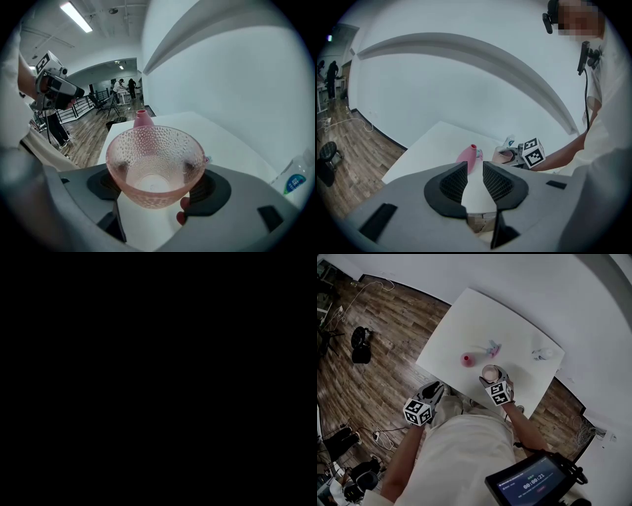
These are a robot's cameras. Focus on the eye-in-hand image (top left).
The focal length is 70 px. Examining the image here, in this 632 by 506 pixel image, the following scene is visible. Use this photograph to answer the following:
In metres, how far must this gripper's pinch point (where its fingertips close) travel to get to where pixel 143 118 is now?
0.098

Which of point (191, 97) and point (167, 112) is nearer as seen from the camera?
point (191, 97)

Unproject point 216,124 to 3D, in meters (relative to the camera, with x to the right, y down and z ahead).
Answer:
(0.361, 0.001, 0.368)

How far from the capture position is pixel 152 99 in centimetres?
247.7

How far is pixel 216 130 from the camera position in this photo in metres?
0.321

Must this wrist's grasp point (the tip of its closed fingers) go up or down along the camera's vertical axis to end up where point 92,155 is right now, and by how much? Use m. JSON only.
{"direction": "down", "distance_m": 0.525}

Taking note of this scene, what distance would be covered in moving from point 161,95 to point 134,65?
4.133 meters

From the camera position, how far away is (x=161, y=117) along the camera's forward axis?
1.599 ft

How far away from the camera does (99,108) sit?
3.000 metres

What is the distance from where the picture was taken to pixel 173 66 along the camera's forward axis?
0.811m

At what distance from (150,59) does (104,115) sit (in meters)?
2.821

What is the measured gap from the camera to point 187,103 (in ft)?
2.305

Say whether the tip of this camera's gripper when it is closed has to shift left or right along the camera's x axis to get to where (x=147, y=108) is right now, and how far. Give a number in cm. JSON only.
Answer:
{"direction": "left", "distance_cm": 31.7}

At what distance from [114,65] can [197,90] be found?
5.256 metres

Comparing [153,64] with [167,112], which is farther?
[153,64]

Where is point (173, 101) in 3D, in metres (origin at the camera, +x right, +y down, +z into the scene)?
(0.252, -0.327, 0.998)

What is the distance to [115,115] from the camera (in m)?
2.745

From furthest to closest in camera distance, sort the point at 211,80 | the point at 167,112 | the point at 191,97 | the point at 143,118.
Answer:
the point at 167,112 > the point at 191,97 > the point at 211,80 > the point at 143,118

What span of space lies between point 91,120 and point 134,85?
3174 mm

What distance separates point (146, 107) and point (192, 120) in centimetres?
299.4

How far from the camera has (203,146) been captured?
0.815ft

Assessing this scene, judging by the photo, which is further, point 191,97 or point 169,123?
point 191,97

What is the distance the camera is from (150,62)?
56.80 inches

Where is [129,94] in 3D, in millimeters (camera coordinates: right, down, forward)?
(-1853, -2158, 4935)

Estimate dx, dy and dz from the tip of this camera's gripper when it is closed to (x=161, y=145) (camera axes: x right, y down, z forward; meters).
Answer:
(0.016, -0.022, 0.001)

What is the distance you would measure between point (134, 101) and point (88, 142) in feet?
11.821

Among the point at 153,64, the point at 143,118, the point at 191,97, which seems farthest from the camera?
the point at 153,64
